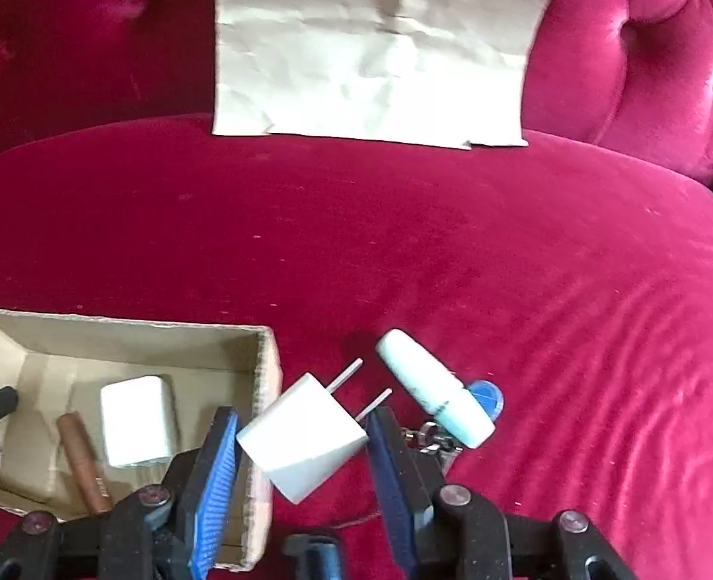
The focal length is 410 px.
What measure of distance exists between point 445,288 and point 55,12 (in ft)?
1.579

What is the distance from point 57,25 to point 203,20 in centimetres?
17.7

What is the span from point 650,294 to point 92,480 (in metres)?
0.455

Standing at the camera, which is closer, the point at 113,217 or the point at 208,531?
the point at 208,531

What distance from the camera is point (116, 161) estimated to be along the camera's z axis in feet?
1.095

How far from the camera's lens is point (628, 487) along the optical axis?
22.4 centimetres

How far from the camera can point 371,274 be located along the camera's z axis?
287 millimetres

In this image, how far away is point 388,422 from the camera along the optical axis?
0.342 feet

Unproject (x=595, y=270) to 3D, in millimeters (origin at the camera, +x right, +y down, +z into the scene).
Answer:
(206, -19, 305)

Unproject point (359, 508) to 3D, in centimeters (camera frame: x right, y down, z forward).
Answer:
(0.4, 12.7, 21.3)

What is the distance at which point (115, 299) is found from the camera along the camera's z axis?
0.261 metres

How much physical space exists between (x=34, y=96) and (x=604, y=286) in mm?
639

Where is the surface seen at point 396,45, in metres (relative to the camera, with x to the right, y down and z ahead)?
(0.044, -0.231, 0.333)

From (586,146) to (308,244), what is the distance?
1.147ft

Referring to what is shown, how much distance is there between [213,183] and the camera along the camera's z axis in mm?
320

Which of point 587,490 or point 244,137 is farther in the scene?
point 244,137

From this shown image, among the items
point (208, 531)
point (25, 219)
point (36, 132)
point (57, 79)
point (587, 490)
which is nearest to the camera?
point (208, 531)

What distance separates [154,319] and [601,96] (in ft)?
1.644

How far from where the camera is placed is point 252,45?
321 millimetres

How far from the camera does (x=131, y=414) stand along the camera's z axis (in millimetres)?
199

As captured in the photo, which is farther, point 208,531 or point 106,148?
point 106,148

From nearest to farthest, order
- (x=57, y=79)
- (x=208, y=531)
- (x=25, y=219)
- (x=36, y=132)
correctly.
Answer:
(x=208, y=531) < (x=25, y=219) < (x=57, y=79) < (x=36, y=132)

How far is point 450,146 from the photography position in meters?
0.361
